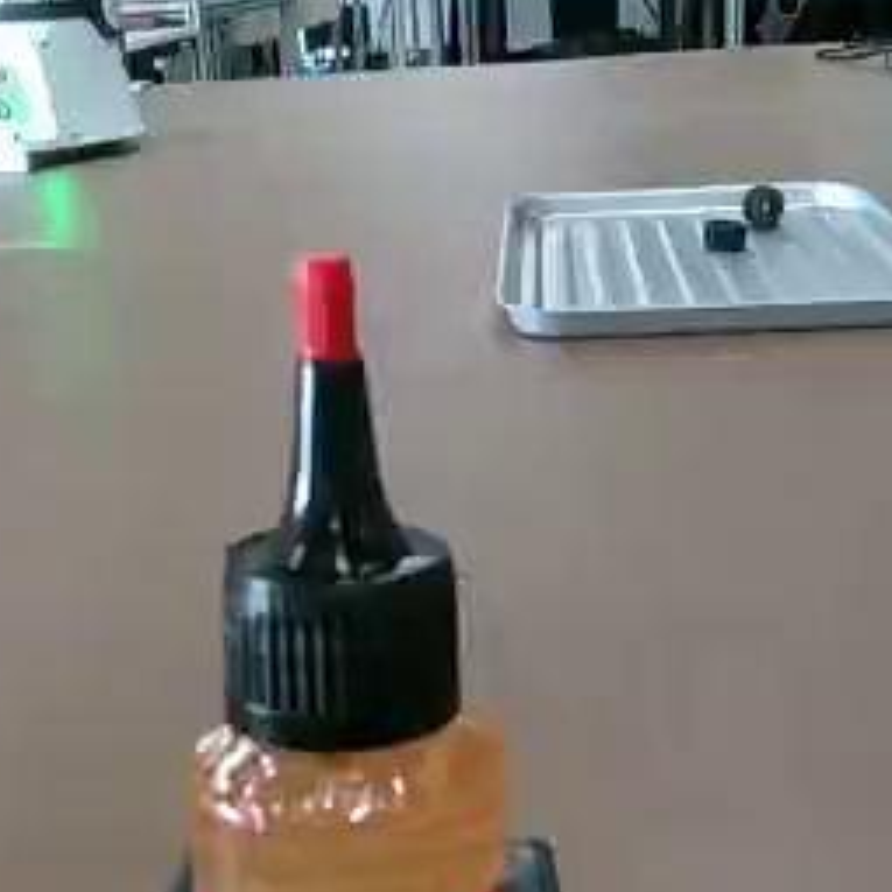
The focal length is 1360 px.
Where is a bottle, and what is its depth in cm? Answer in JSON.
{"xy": [351, 799], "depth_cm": 11.5}
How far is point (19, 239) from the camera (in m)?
0.842
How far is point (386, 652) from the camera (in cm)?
11.5
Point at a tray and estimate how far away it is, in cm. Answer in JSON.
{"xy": [613, 260], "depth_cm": 66.5}
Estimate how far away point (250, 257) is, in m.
0.747
